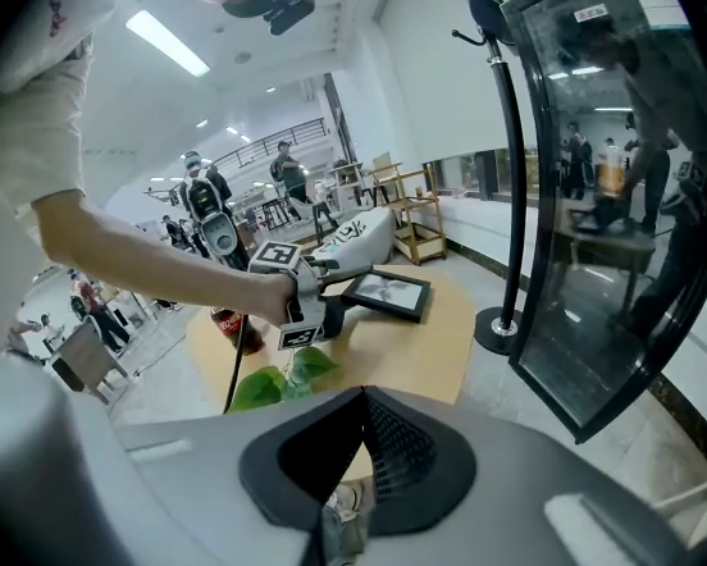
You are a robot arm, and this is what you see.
Query: Compute the norm of the vector from the spot at pixel (397, 369) to the spot at pixel (454, 395). [cm] Round it.
Result: 8 centimeters
Query: Estimate depth: the spot at pixel (502, 229). [cm] Round it.
Result: 90 centimeters
Query: What's the depth of the spot at pixel (454, 395) in this frame? [cm] Round it.
Result: 18 centimeters
Query: Estimate how far the spot at pixel (375, 357) lies from the spot at pixel (318, 218) in the physical scene. [cm] Round it.
Result: 217 centimeters
Query: what depth is the spot at pixel (397, 369) at
[cm] Round it.
Result: 24 centimeters
Query: Camera distance of the spot at pixel (419, 149)? [cm] Round it.
Result: 175 centimeters
Query: Would you say the spot at pixel (471, 278) is behind the spot at pixel (318, 218), depth-wise, from the camera's view?
Result: no
Query: Depth to the spot at pixel (375, 357), please. [cm] Round it.
Result: 27 centimeters
